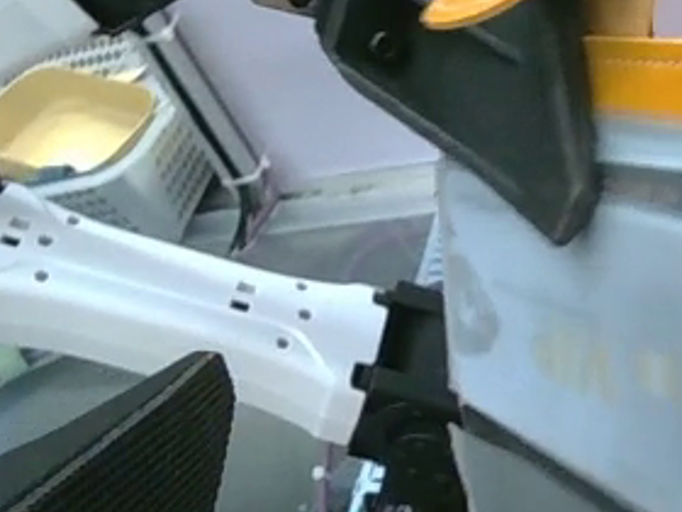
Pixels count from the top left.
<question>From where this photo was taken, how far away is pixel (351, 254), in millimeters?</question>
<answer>797 millimeters.</answer>
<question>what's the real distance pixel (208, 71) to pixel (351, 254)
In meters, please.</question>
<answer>0.178 meters.</answer>
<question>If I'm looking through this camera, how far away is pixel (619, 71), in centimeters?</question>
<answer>17.3 centimeters.</answer>
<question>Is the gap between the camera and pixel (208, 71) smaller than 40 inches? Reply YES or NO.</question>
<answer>YES.</answer>
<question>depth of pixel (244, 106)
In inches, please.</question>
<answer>33.2 inches.</answer>
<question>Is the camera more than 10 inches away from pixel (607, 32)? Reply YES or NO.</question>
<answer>NO.</answer>
